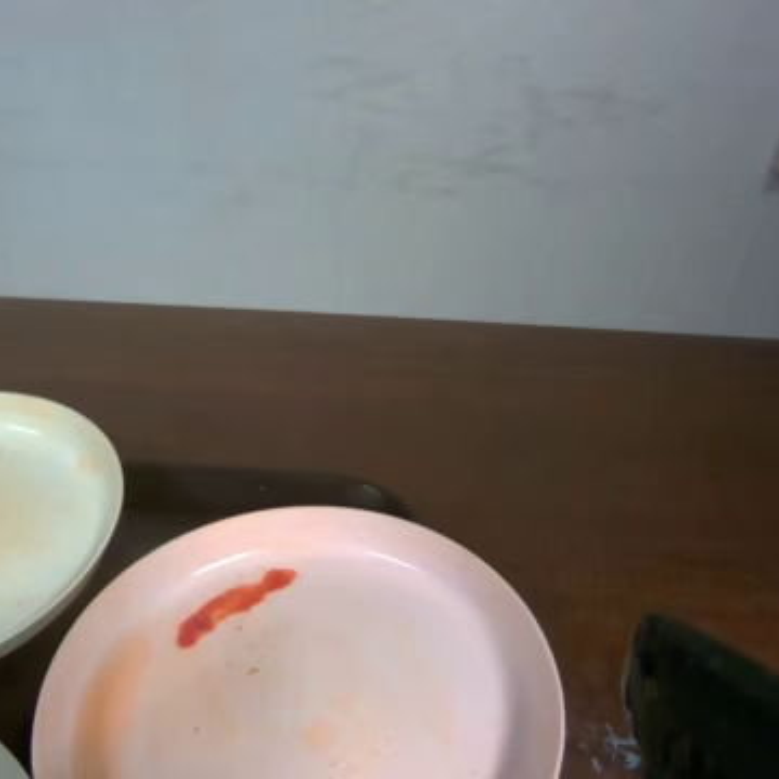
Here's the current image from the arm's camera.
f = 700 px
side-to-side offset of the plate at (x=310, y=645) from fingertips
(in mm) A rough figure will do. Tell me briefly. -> It's 9 millimeters right.
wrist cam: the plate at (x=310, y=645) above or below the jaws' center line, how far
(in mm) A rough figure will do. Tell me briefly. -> A correction of 152 millimeters down.
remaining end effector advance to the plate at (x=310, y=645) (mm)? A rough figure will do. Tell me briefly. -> Something like 153 millimeters.
